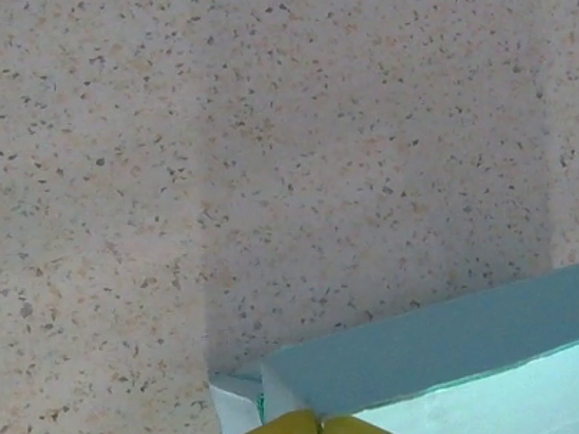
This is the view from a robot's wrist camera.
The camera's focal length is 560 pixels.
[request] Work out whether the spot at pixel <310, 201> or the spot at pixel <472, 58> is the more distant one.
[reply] spot at pixel <472, 58>
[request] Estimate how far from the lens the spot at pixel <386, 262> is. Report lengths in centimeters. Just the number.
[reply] 24.2
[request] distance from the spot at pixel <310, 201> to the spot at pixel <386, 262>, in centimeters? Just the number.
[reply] 4.3
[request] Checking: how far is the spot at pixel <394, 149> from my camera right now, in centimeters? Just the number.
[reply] 25.6
